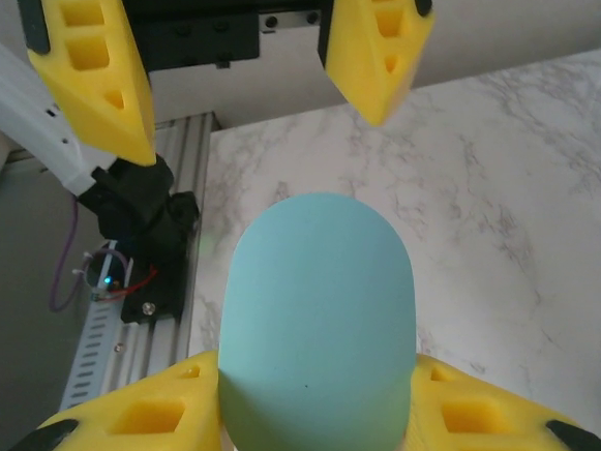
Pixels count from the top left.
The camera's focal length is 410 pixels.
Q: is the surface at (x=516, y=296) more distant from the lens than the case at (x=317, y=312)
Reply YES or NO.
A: YES
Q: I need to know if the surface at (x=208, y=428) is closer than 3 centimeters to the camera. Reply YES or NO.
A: NO
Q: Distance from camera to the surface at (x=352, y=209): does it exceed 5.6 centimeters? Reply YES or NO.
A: YES
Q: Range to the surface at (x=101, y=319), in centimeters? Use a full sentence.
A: Measured from the camera, the surface at (x=101, y=319) is 47.7 centimeters away.
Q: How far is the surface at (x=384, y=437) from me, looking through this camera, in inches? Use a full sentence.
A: The estimated depth of the surface at (x=384, y=437) from the camera is 3.1 inches.
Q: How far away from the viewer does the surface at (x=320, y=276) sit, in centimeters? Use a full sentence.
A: The range from the camera to the surface at (x=320, y=276) is 8.5 centimeters.
